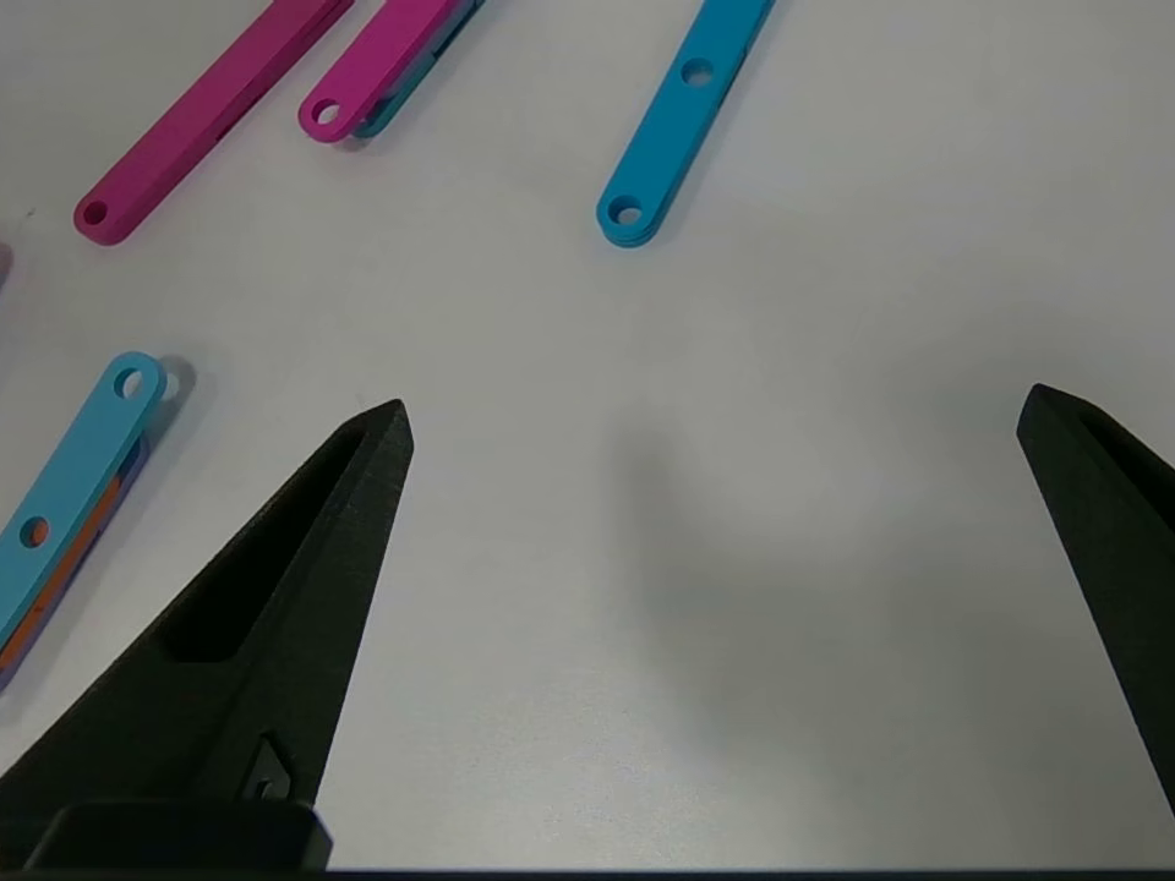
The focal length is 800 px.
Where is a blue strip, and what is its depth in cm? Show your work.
Position in the image: (673, 130)
Edges: (652, 101), (708, 129)
Size in pixels = √((708 − 652)² + (129 − 101)²) = 63 px
Physical size ≈ 1.9 cm
Depth = focal length × physical size / size in pixels = 800 × 1.9 / 63 = 24.1 cm
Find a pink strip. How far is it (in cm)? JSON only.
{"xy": [129, 209], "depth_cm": 25.9}
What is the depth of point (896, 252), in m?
0.22
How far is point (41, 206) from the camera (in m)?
0.28
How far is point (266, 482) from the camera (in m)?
0.23
